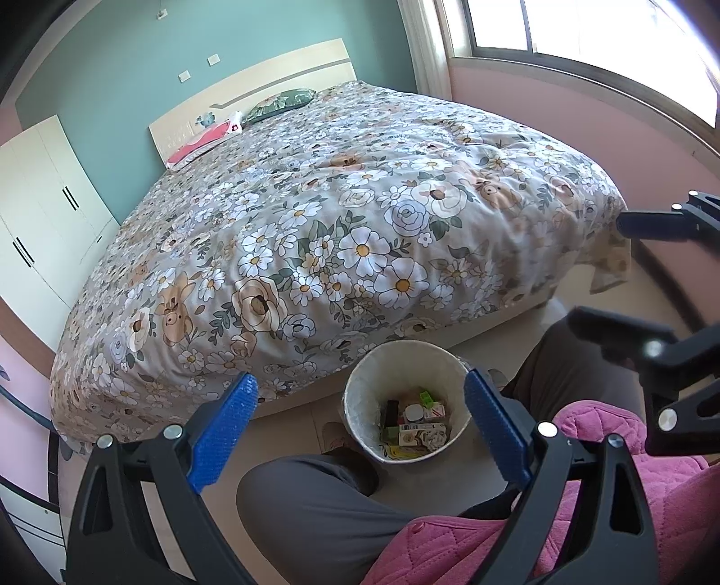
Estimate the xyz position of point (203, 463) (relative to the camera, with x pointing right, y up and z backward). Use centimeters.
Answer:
(-5.1, -5.2, -6.5)

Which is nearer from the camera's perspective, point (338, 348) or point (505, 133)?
point (338, 348)

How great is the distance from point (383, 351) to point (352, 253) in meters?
0.231

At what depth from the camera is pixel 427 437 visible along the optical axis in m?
0.612

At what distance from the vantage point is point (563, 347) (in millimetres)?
321

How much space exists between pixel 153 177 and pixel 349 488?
2803 mm

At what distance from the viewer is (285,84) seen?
5.369ft

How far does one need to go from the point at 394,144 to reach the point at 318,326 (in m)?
0.479

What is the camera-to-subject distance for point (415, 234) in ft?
1.291

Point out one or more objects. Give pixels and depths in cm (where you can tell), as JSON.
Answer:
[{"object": "round white plastic waste bin", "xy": [360, 386], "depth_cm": 55.2}, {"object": "pink quilted garment", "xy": [681, 499]}, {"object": "floral grey quilt", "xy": [360, 234], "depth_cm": 40.3}]

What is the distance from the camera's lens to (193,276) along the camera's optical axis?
44.9 cm

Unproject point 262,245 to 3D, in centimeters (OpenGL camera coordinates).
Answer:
(-17.3, 9.2, -44.2)

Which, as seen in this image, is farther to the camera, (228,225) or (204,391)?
(228,225)

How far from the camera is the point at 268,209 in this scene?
0.530m

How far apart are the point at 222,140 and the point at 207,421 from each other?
2.031 metres

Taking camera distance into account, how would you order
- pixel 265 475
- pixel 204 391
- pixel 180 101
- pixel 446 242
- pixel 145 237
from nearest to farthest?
1. pixel 265 475
2. pixel 446 242
3. pixel 204 391
4. pixel 145 237
5. pixel 180 101

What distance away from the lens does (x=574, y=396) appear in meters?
0.255

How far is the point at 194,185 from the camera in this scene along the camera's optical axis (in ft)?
3.152
